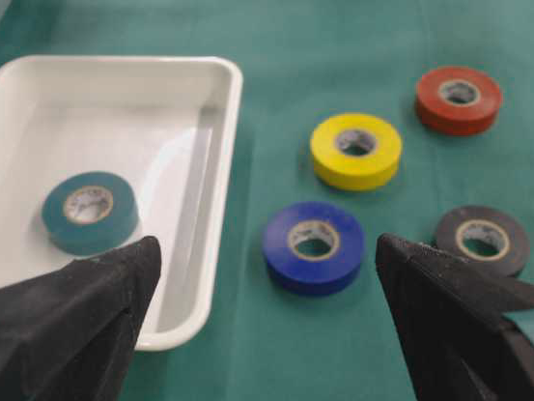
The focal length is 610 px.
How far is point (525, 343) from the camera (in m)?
0.09
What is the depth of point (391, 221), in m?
0.48
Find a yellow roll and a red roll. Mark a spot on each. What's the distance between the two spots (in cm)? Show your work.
Yellow roll: at (356, 147), depth ~ 53.4 cm
Red roll: at (459, 100), depth ~ 55.9 cm
Gap across the image ~ 10.8 cm
Depth gap = 55.9 - 53.4 = 2.5 cm
Total distance = sqrt(gap across the image**2 + depth gap**2) = sqrt(10.8**2 + 2.5**2) = 11.1 cm
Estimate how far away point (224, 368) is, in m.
0.41
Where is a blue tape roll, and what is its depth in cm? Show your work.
Pixel: (304, 274)
Edge pixels: (263, 248), (364, 248)
Apparent span = 364 - 263 = 101 px
True span ~ 7.3 cm
Distance = focal length * true span / apparent span = 610 * 7.3 / 101 = 44.1 cm
